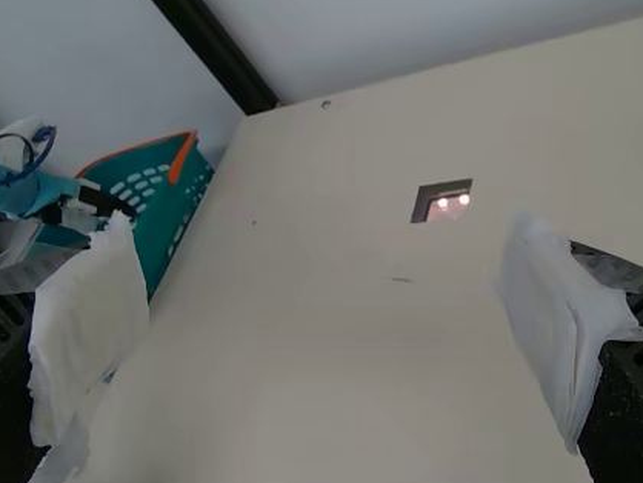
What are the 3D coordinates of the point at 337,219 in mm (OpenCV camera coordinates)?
(19, -25, 699)

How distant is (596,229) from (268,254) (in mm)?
372

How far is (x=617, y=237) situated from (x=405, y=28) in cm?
41.1

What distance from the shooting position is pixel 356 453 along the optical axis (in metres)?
0.508

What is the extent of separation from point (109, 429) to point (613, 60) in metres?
0.683

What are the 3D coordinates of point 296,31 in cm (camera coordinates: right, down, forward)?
(-3.4, -28.5, 83.2)

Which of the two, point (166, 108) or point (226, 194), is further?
point (166, 108)

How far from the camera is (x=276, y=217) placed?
0.763 metres

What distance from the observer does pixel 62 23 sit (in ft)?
3.165

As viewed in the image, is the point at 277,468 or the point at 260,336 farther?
the point at 260,336

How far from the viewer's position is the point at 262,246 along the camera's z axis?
74.3 cm

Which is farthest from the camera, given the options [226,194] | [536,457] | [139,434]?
[226,194]

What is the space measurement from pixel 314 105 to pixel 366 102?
9.3 centimetres

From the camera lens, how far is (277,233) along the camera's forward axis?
2.436 ft

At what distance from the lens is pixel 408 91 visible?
0.772m

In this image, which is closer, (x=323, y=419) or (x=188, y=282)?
(x=323, y=419)

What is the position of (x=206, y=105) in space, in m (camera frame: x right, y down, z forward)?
(-0.188, -0.225, 1.018)

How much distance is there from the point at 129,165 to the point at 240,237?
1.132 ft

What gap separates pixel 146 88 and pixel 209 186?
261 mm

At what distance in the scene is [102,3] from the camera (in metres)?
0.902

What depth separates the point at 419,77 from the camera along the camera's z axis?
77.7 centimetres

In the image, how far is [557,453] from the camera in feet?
1.377

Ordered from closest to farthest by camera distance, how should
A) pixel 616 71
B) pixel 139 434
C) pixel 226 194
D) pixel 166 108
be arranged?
1. pixel 616 71
2. pixel 139 434
3. pixel 226 194
4. pixel 166 108
